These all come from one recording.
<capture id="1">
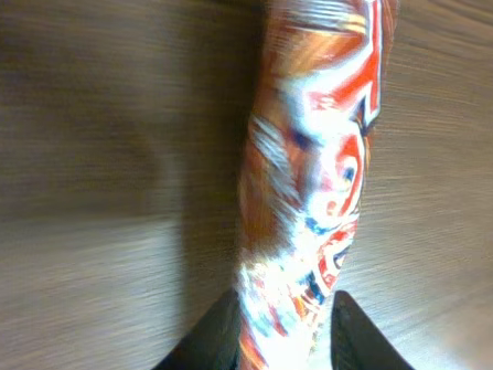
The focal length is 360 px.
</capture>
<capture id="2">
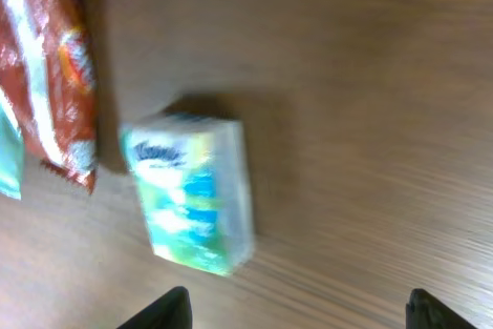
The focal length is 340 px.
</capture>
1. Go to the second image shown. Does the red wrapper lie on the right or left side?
Left.
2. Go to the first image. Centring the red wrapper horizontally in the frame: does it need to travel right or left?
Left.
